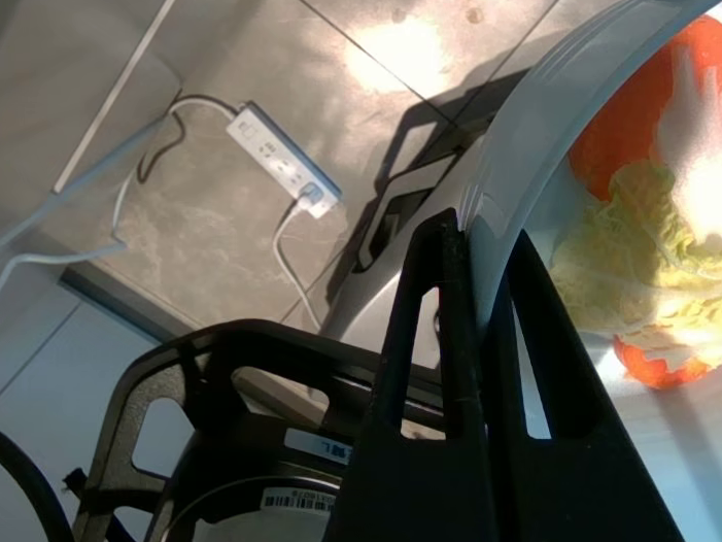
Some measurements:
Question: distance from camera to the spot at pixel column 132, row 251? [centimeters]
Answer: About 123.5 centimeters

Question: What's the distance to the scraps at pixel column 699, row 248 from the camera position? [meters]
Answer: About 0.182 meters

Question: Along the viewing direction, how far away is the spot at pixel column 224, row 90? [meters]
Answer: About 1.069 meters

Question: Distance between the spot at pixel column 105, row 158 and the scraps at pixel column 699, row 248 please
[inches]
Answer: About 30.4 inches

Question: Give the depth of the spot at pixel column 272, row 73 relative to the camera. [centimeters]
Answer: About 104.8 centimeters

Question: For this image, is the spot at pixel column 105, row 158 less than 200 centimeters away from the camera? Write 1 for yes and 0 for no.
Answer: 1

